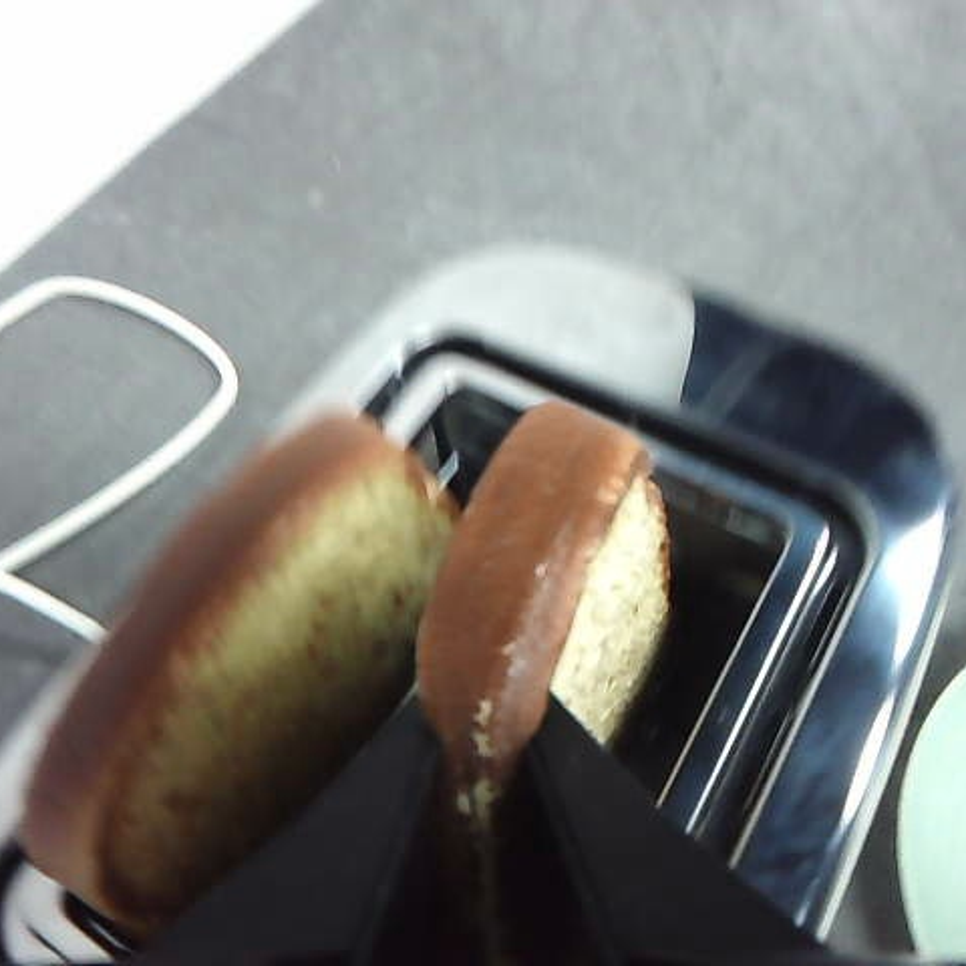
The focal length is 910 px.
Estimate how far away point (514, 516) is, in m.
0.105
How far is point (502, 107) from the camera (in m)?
0.581
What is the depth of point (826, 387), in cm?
21.6
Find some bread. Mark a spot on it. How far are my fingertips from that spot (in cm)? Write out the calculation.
Where the fingertips would meet: at (491, 703), depth ≈ 12.3 cm
Bread: at (252, 663), depth ≈ 16.7 cm
Ahead = object depth - fingertip depth = 16.7 - 12.3 = 4.4 cm
Right of the fingertips ≈ -4.3 cm
Down from the fingertips ≈ 0.3 cm
Total distance = sqrt(ahead^2 + right^2 + down^2) = sqrt(4.4^2 + (-4.3)^2 + 0.3^2) = 6.2 cm
